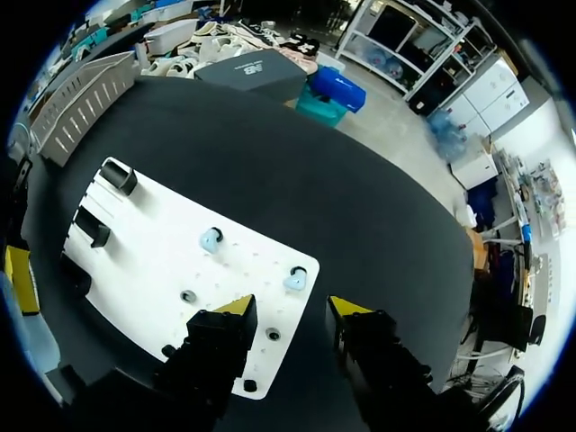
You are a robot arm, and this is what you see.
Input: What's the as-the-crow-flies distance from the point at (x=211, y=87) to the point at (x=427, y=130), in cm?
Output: Somewhere around 278.7cm.
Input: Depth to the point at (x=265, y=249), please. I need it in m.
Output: Maybe 0.170m.
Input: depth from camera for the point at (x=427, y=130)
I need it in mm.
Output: It's roughly 1857mm from the lens.
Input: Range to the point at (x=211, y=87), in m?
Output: 0.223m, roughly.
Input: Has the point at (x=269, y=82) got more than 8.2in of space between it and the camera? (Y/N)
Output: Y
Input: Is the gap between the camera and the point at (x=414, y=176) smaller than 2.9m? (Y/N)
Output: Y
